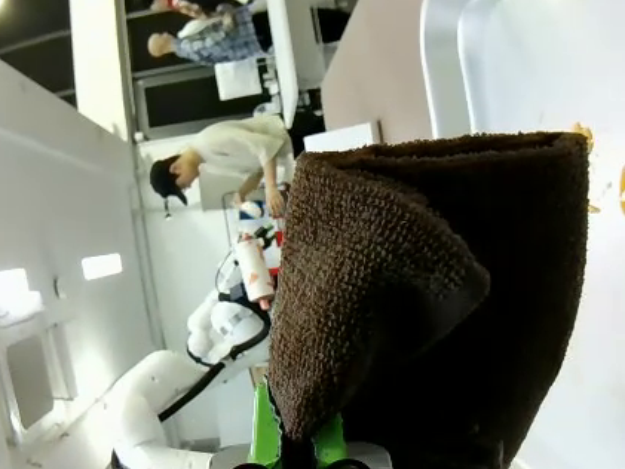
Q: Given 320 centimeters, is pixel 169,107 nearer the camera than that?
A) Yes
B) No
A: B
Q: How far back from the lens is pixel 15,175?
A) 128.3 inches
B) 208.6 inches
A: A
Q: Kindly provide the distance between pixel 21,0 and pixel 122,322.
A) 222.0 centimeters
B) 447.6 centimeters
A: B
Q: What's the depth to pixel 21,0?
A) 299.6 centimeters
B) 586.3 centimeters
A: B
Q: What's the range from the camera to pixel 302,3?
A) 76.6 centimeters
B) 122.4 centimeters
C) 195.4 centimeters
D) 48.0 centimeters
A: C
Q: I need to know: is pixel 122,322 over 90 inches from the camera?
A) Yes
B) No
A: A
